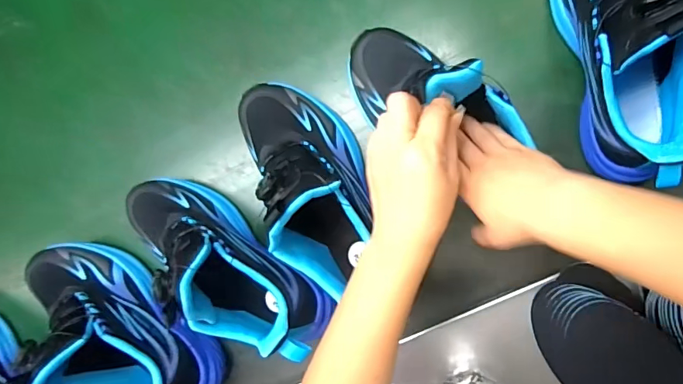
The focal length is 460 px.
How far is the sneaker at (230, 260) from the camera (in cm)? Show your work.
Opposite edges: (133, 186), (305, 358)
Real span across the line of sight ~ 23.2 cm
Span in pixels = sqrt((305 - 133)**2 + (358 - 186)**2) = 243 px
Depth = focal length * real span / span in pixels = 460 * 23.2 / 243 = 43.9 cm
